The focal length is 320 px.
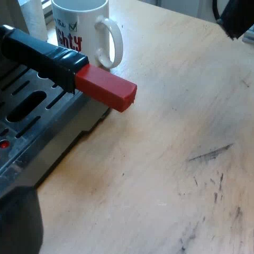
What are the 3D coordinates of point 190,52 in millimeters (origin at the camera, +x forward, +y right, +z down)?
(553, 110, -128)

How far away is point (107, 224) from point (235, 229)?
134 millimetres

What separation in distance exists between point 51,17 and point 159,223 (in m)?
0.437

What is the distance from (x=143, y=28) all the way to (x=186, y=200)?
36.4cm

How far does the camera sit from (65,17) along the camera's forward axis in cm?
45.1

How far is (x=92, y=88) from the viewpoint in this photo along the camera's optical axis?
252 mm

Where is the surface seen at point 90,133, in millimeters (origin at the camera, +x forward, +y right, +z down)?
(418, -47, 8)

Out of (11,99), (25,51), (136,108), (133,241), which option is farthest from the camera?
(136,108)

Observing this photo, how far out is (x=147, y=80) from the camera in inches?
19.53

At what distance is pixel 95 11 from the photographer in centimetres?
44.7

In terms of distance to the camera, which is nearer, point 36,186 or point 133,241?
point 133,241

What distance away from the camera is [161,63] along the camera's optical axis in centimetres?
52.8

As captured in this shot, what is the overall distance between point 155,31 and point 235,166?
0.318 m

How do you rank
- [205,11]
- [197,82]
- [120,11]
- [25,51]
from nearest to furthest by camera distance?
[25,51] < [197,82] < [120,11] < [205,11]

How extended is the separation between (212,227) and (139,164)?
0.358 ft

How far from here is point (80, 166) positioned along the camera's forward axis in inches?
15.00

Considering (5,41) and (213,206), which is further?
(213,206)

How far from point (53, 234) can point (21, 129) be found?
0.112 meters

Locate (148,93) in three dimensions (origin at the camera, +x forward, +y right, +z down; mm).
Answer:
(476, 32, -50)

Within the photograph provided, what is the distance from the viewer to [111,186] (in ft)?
1.190

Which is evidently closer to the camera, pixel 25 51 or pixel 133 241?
pixel 25 51

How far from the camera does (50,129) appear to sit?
345mm

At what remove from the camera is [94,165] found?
15.04 inches
